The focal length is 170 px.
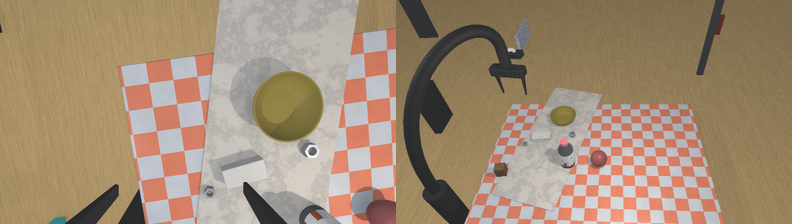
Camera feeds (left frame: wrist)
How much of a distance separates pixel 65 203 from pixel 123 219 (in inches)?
35.94

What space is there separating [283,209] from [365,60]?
0.33 m

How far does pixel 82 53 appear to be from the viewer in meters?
1.10

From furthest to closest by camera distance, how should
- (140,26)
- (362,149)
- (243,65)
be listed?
1. (140,26)
2. (362,149)
3. (243,65)

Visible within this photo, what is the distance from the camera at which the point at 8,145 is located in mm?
1135

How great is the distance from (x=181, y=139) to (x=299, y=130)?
217 mm

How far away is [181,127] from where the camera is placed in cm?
33.1

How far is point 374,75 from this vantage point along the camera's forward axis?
13.14 inches

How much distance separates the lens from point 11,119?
44.23 inches

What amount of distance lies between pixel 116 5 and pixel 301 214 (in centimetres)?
135.9

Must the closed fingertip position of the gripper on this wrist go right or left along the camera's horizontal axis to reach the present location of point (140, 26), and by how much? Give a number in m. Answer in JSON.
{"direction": "left", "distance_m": 0.352}

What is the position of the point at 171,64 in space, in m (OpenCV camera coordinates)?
(-0.049, -0.089, 0.321)

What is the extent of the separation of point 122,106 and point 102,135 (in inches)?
9.38

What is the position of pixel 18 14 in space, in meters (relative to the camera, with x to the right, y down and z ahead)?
(-1.117, -0.604, 1.075)

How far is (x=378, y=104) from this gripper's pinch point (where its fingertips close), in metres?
0.43

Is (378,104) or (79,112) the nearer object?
(378,104)

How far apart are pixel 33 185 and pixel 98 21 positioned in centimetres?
116.9

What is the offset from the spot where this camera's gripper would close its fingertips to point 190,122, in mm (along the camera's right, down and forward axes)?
(-1, -42, 194)

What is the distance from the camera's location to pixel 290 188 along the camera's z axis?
0.34 metres

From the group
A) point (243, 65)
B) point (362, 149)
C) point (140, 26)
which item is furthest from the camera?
point (140, 26)

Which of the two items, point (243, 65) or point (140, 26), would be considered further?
point (140, 26)

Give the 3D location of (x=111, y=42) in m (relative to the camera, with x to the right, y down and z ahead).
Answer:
(-0.554, -0.450, 1.103)

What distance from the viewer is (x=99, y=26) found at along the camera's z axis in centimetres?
109.4

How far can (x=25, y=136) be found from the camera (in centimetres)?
113.4

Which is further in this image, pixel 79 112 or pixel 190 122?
pixel 79 112

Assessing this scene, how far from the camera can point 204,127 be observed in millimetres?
332
